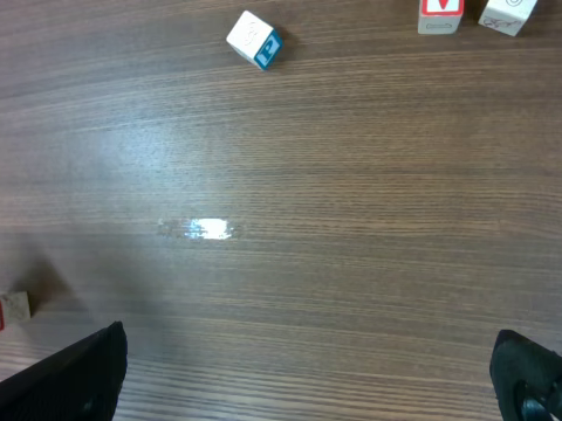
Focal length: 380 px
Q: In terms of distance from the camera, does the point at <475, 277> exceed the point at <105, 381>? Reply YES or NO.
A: YES
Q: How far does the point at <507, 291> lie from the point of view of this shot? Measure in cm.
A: 28.7 cm
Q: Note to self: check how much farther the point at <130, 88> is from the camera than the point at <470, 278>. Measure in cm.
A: 8.6 cm
